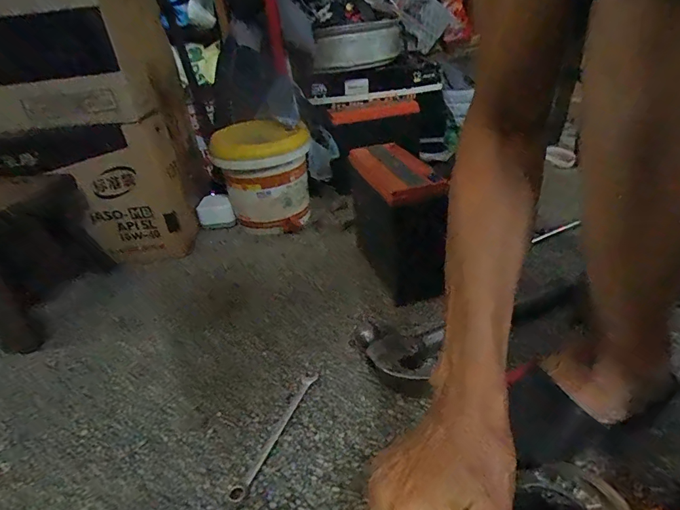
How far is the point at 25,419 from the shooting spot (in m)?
0.47

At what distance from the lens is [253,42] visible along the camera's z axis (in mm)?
885

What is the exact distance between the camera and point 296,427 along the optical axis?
1.391ft

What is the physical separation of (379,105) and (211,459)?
2.549 ft

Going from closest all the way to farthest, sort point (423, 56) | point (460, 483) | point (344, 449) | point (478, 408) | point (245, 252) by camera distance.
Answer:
point (460, 483) → point (478, 408) → point (344, 449) → point (245, 252) → point (423, 56)

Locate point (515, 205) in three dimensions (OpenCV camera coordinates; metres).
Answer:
(0.128, -0.036, 0.302)

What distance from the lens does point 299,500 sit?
361 millimetres

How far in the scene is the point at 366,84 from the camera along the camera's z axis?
93.6 centimetres

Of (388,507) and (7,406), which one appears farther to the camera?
(7,406)

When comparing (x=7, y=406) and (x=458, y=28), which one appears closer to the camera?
(x=7, y=406)

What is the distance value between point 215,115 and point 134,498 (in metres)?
0.72

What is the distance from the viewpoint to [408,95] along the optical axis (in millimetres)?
923

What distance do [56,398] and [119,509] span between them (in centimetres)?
19.5

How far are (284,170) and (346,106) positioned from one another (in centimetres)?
27.7

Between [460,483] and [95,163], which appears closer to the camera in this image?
[460,483]

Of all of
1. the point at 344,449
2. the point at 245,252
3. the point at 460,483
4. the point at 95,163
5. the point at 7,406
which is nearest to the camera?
the point at 460,483

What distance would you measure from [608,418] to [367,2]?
0.93 metres

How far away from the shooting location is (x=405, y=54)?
3.184 ft

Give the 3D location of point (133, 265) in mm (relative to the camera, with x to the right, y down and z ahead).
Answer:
(-362, 18, 729)

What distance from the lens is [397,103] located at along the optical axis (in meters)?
0.92

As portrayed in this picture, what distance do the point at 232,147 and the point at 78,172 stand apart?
240 millimetres

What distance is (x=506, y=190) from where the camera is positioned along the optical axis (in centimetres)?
30.5

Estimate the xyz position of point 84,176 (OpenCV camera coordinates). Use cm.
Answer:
(-40.2, -12.4, 65.4)
